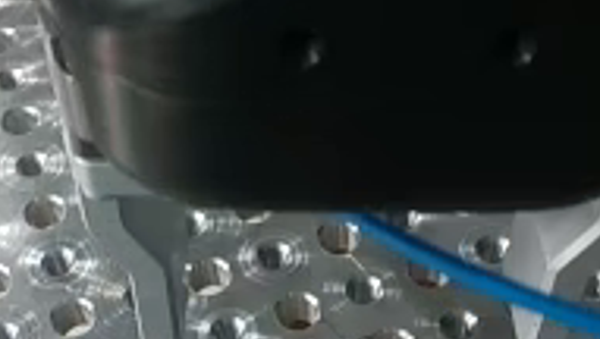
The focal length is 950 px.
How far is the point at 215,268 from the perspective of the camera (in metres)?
0.19

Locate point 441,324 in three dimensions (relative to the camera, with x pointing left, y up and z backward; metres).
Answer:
(-0.028, -0.030, -0.185)

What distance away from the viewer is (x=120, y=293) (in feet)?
0.62

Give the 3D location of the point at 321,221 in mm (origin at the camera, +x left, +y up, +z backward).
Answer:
(-5, -11, -200)

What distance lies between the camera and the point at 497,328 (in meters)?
0.18

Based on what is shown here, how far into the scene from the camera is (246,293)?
189mm

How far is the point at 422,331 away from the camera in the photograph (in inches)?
7.19

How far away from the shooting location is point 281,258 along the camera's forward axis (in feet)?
0.64

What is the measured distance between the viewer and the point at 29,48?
23.7 cm

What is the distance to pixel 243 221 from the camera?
0.20 m

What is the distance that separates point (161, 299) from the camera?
15.2 cm

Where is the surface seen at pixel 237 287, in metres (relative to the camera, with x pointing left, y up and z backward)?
(0.013, -0.024, -0.191)
